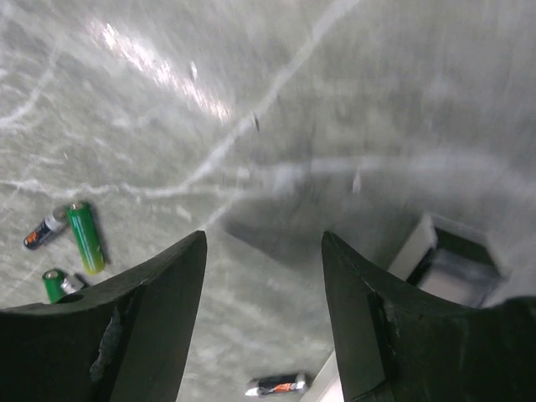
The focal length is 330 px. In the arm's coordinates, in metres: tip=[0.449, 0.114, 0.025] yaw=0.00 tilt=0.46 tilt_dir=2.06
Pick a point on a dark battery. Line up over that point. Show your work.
Dark battery: at (287, 383)
Going straight down, the gripper lands at: (266, 231)
Gap right in the picture ~ 0.012 m
Gap up in the picture ~ -0.108 m
Picture right, in the arm's axes = (cos(yaw), sin(yaw)) = (cos(0.00), sin(0.00)) = (1.000, 0.000)
Picture up, in the arm's axes = (-sin(yaw), cos(yaw)) = (0.000, 1.000)
Move = gap right * picture right + gap up * picture up = 0.012 * (1.000, 0.000) + (-0.108) * (0.000, 1.000) = (0.012, -0.108) m
Target = tip + move = (0.449, 0.114) + (0.012, -0.108) = (0.461, 0.006) m
Distance to move = sqrt(0.012**2 + (-0.108)**2) = 0.109 m
Lined up to begin with (within 0.02 m)? 0.109 >= 0.02, so no
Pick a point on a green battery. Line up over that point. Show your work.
Green battery: at (79, 213)
Going straight down, the gripper lands at: (266, 231)
Gap right in the picture ~ -0.098 m
Gap up in the picture ~ 0.001 m
Picture right, in the arm's axes = (cos(yaw), sin(yaw)) = (cos(0.00), sin(0.00)) = (1.000, 0.000)
Picture up, in the arm's axes = (-sin(yaw), cos(yaw)) = (0.000, 1.000)
Move = gap right * picture right + gap up * picture up = -0.098 * (1.000, 0.000) + 0.001 * (0.000, 1.000) = (-0.098, 0.001) m
Target = tip + move = (0.449, 0.114) + (-0.098, 0.001) = (0.351, 0.115) m
Distance to move = sqrt((-0.098)**2 + 0.001**2) = 0.098 m
Lined up to begin with (within 0.02 m)? 0.098 >= 0.02, so no
